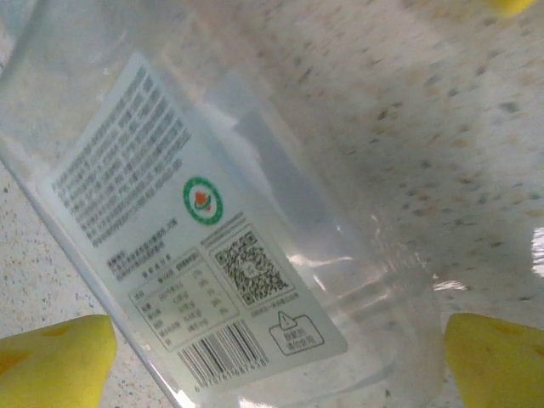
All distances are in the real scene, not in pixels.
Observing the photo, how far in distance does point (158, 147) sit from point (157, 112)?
15 mm

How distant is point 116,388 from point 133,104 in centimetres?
17.8

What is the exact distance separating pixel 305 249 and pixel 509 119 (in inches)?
3.10

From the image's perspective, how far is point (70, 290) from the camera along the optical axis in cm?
20.1

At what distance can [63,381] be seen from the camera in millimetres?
72

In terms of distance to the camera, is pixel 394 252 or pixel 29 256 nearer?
pixel 394 252

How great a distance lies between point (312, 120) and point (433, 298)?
0.252ft

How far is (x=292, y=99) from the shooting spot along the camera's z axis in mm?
117

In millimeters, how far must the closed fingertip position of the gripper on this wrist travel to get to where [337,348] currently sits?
56

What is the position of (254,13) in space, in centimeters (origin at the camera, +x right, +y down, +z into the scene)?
(-0.6, -6.7, 11.4)

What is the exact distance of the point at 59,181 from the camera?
0.580ft

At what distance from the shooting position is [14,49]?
16.2 centimetres

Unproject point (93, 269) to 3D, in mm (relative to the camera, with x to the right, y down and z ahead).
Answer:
(-102, 35, 187)

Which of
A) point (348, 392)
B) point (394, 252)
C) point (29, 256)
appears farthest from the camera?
point (29, 256)

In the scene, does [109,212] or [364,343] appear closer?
[364,343]

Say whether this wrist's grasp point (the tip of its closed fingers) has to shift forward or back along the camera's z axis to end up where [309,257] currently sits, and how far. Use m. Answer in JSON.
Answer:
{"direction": "forward", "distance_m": 0.039}

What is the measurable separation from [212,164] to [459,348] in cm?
10.6

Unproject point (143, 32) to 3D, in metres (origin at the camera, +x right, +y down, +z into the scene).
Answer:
(-0.052, -0.070, 0.132)

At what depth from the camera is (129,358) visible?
0.638 feet

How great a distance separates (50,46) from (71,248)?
0.11m

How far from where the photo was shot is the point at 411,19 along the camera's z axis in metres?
0.10

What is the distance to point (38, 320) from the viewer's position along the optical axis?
224mm

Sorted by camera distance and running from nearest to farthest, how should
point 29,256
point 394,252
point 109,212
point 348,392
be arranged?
point 394,252 → point 348,392 → point 109,212 → point 29,256

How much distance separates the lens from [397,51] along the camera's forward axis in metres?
0.10

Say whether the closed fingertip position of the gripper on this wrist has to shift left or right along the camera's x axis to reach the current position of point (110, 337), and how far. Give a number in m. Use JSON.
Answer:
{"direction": "left", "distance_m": 0.047}

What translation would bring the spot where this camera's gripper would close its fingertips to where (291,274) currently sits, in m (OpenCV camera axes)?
(0.006, -0.008, 0.042)
